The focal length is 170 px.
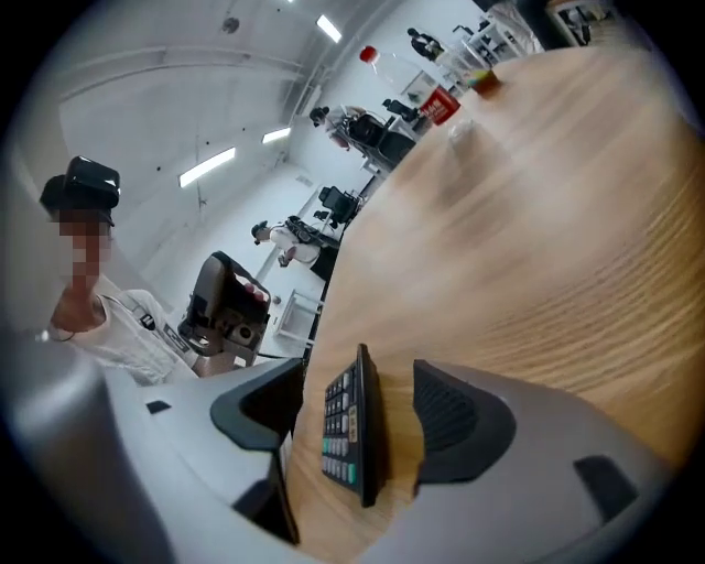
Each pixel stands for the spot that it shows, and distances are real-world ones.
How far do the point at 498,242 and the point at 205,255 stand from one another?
4.19m

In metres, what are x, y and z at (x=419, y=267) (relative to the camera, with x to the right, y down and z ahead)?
(0.077, -0.016, 0.193)

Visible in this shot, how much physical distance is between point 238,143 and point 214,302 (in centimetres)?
482.0

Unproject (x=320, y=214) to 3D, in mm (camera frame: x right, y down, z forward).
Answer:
(-899, -1670, 3989)

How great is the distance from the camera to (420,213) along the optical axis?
24.3 centimetres

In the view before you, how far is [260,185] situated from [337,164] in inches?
108.81

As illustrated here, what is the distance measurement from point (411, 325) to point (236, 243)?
4.15 m

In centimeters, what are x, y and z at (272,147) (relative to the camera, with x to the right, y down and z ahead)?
(-258.8, -416.2, 405.6)

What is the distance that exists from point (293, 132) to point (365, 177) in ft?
9.80

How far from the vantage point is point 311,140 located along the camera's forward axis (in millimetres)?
4555

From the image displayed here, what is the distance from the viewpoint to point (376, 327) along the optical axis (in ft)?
0.70

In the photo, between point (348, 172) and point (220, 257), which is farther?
point (348, 172)

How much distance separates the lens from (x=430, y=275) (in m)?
0.17

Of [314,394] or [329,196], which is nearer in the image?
[314,394]

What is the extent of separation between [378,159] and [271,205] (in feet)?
11.91

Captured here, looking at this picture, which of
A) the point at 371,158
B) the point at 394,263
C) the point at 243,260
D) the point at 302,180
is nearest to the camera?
the point at 394,263

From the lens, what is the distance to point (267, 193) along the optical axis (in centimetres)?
422.7

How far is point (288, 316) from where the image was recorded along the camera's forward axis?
9.777 ft

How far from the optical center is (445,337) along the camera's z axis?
0.12 meters

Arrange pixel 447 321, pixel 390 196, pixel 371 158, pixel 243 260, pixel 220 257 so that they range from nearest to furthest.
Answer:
1. pixel 447 321
2. pixel 220 257
3. pixel 390 196
4. pixel 371 158
5. pixel 243 260

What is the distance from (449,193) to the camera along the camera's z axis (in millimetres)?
196

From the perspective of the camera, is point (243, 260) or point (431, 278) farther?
point (243, 260)

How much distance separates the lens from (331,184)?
5.93 meters
